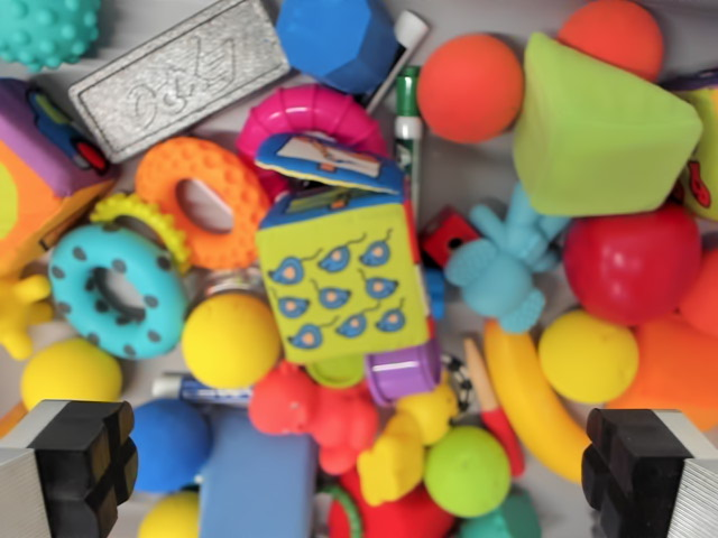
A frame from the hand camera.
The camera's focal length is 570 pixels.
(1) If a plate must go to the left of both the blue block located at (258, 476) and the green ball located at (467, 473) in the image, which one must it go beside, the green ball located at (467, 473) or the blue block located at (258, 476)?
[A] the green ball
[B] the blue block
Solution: [B] the blue block
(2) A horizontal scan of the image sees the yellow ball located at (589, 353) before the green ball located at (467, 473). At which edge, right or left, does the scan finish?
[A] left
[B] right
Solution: [A] left
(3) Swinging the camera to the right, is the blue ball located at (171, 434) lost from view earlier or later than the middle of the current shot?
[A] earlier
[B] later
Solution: [A] earlier
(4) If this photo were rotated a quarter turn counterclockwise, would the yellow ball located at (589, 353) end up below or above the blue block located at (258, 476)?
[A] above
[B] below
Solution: [A] above
